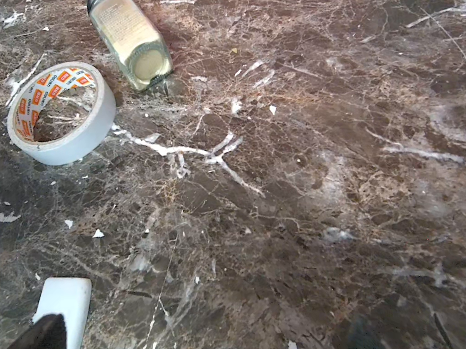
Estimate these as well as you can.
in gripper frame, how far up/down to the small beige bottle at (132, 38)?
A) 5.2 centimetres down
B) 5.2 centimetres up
B) 5.2 centimetres up
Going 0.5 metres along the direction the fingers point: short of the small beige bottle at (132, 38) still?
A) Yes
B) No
B) No
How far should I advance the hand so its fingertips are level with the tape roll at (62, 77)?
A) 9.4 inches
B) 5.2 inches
A) 9.4 inches
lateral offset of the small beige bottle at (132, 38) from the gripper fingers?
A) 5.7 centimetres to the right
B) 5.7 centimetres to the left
B) 5.7 centimetres to the left
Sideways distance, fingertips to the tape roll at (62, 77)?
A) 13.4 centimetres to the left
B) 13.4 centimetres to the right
A) 13.4 centimetres to the left
